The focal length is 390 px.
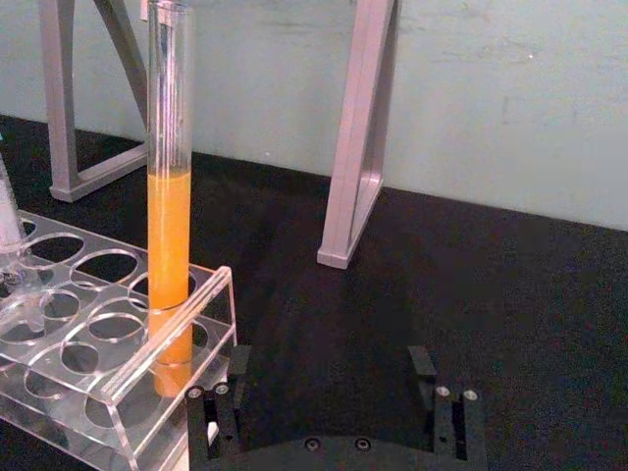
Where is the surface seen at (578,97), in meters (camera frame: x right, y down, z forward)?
(0.250, -0.130, 0.358)

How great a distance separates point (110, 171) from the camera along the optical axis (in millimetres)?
425

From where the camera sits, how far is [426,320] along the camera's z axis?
273mm

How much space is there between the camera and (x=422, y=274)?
317 mm

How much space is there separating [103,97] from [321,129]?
1.033 feet

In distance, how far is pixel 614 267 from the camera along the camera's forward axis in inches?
13.42

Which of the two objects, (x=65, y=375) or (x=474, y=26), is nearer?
(x=65, y=375)

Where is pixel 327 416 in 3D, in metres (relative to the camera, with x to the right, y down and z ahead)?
(0.009, 0.098, 0.209)

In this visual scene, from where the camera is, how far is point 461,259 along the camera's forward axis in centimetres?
33.8

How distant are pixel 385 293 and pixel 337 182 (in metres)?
0.093

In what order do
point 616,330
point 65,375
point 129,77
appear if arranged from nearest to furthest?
point 65,375, point 616,330, point 129,77

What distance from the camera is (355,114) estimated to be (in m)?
0.278

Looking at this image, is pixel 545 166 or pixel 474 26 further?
pixel 545 166

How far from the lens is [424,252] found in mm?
344

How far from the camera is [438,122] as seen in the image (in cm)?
40.7

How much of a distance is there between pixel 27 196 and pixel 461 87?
0.451 metres

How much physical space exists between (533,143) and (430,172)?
0.105 meters

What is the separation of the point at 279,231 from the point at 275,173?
133 millimetres

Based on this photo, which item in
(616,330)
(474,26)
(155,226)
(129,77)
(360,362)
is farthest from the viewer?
(129,77)

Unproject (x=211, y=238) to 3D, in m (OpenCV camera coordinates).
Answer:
(-0.090, 0.003, 0.347)

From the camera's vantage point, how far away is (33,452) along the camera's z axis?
187 mm

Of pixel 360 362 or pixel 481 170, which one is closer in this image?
pixel 360 362

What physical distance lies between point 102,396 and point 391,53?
0.319 meters
